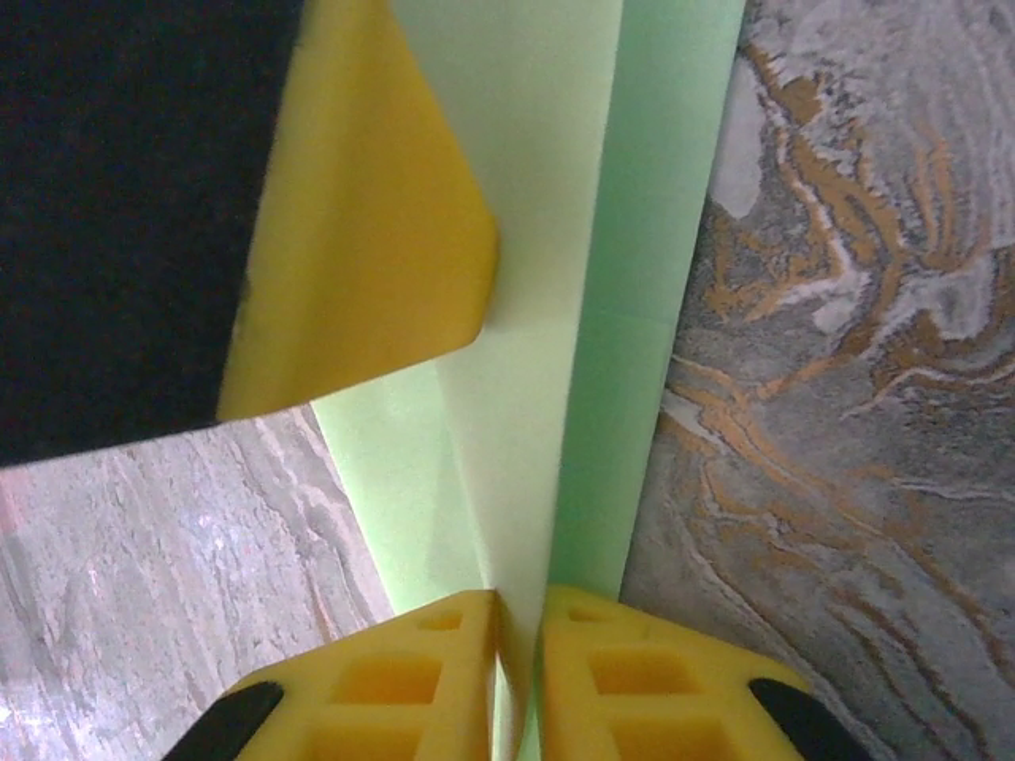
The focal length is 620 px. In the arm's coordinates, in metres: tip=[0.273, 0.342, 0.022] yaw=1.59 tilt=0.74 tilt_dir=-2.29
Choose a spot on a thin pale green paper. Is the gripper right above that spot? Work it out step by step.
Thin pale green paper: pixel (460, 460)
Going straight down, the gripper lands at: (516, 615)
Gap right in the picture: about -0.011 m
Gap up in the picture: about 0.023 m
Picture right, in the arm's axes = (cos(yaw), sin(yaw)) = (cos(1.59), sin(1.59)) = (-0.019, 1.000)
Picture up, in the arm's axes = (-sin(yaw), cos(yaw)) = (-1.000, -0.019)
Move = gap right * picture right + gap up * picture up = -0.011 * (-0.019, 1.000) + 0.023 * (-1.000, -0.019) = (-0.023, -0.011) m
New position = tip + move = (0.273, 0.342) + (-0.023, -0.011) = (0.250, 0.331) m
Distance to move = sqrt((-0.023)^2 + (-0.011)^2) = 0.025 m
Lined up (within 0.02 m)? 0.025 >= 0.02, so no
